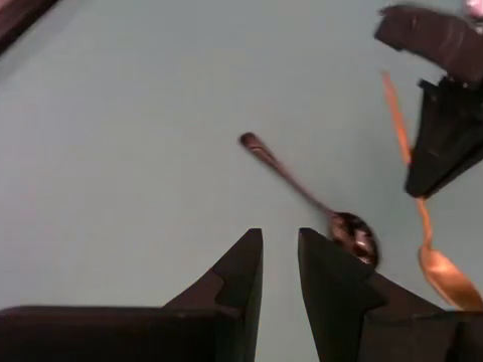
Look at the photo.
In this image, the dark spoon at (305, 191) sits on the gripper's right.
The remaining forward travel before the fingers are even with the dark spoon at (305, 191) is 18.1 cm.
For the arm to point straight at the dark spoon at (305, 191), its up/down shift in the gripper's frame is 5.2 cm down.
